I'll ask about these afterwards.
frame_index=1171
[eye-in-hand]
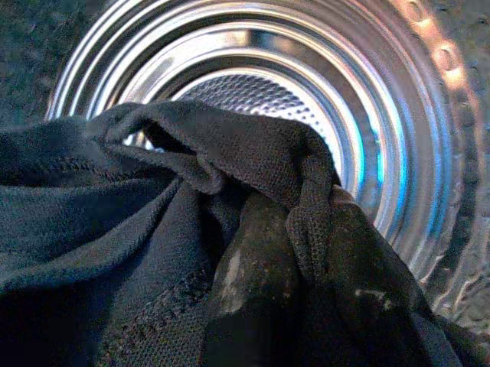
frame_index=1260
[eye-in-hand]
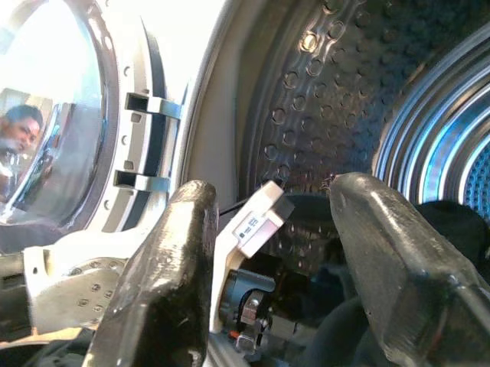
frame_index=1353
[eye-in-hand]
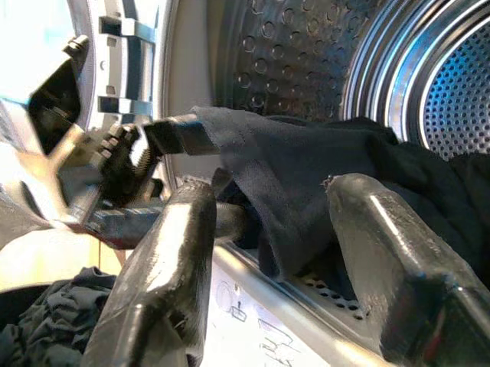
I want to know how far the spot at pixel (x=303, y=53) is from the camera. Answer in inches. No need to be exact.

21 in

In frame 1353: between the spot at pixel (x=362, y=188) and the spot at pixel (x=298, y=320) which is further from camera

the spot at pixel (x=298, y=320)

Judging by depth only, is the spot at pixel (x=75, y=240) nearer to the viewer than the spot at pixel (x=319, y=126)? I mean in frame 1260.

yes

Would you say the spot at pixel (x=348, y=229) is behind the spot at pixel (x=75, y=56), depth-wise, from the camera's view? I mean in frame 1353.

no

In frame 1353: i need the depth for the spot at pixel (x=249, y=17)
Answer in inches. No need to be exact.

16 in

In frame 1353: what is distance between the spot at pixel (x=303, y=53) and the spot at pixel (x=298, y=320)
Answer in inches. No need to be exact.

18 in

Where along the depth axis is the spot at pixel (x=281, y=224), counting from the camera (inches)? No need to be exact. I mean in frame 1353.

6 in

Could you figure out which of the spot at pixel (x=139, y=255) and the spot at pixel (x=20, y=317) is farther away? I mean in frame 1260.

the spot at pixel (x=20, y=317)

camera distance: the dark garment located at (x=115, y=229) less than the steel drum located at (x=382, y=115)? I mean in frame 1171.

yes

